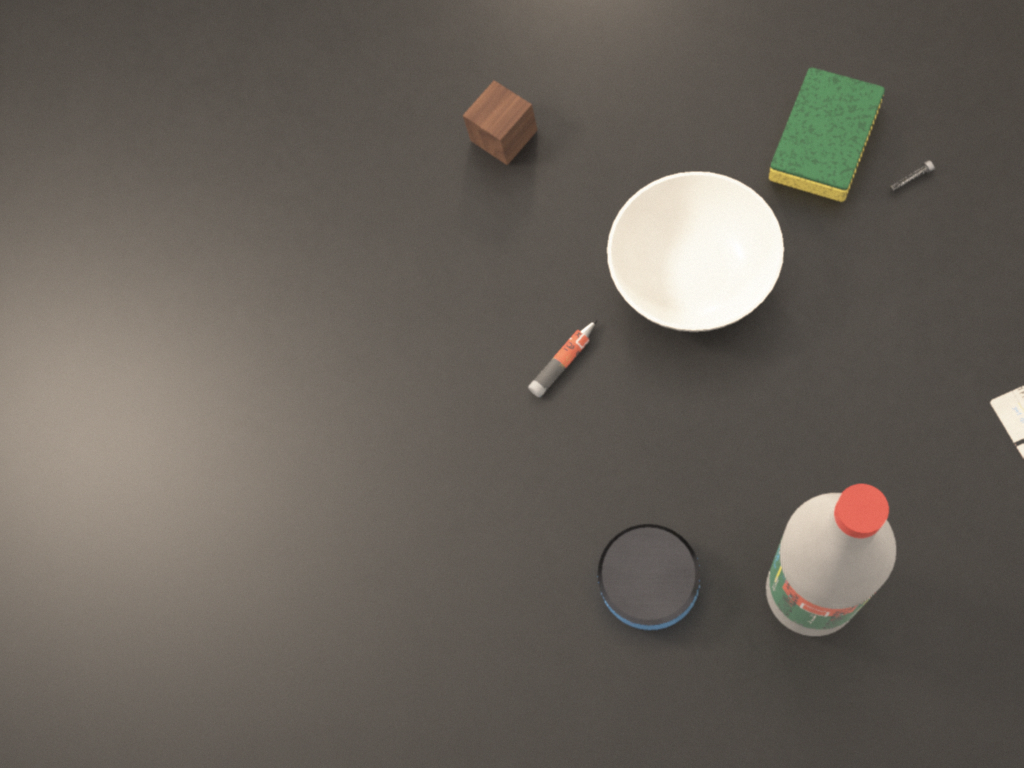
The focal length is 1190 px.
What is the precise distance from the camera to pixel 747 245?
1097 millimetres

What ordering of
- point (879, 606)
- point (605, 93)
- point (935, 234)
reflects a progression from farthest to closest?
point (605, 93) → point (935, 234) → point (879, 606)

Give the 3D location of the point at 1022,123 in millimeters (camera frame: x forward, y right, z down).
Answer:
(1116, 477, -244)

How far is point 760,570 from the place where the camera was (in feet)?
3.33

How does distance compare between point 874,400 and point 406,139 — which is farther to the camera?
point 406,139

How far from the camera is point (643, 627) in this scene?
39.20 inches

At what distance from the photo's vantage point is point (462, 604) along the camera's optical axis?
103.9 centimetres

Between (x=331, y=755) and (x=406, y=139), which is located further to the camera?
(x=406, y=139)

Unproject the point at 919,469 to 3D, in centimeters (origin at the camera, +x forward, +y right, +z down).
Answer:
(102.4, 35.0, 7.3)

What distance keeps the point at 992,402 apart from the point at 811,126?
301mm

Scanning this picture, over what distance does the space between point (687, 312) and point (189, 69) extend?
0.59 m

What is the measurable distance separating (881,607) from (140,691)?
25.30 inches

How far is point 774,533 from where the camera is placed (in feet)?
3.35

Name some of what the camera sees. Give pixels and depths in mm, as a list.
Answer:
- bottle [831, 560]: 787 mm
- can [649, 576]: 990 mm

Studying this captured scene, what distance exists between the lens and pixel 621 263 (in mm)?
1091

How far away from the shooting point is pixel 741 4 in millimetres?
1200

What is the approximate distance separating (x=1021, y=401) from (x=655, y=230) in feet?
1.16

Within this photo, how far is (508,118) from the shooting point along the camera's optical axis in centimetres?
113.7
